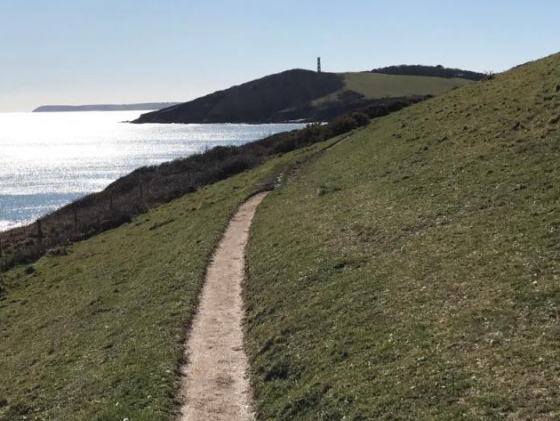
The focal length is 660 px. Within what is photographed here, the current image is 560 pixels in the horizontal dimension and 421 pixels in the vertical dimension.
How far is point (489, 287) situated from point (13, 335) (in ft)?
64.5

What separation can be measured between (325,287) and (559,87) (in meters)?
23.9

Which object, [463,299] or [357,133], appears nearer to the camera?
[463,299]

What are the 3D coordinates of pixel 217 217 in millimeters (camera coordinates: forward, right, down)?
(39636, -3828, 441)

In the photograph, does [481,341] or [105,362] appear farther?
[105,362]

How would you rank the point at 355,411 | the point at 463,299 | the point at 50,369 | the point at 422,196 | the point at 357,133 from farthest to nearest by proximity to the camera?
the point at 357,133, the point at 422,196, the point at 50,369, the point at 463,299, the point at 355,411

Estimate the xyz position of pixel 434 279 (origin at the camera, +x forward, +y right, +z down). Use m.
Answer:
(19.88, 4.52, 2.03)

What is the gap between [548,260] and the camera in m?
18.3

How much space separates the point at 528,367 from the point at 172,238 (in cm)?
2637

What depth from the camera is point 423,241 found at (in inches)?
933

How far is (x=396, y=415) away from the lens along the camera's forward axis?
1303 centimetres

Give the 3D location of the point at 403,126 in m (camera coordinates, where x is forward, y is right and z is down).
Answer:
(51.39, 9.35, -6.39)

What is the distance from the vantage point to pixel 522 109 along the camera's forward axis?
37.9 meters

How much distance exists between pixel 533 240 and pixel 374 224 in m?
8.62

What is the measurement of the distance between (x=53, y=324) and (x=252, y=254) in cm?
918

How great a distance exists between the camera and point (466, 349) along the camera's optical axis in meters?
14.9

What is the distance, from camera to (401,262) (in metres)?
22.3

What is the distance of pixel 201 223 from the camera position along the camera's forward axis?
128ft

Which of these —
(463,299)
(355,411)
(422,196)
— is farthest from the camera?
(422,196)

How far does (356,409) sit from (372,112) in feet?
205

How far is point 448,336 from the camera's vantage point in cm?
1578

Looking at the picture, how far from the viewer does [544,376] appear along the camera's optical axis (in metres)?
12.9

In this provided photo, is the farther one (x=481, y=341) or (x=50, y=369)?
(x=50, y=369)
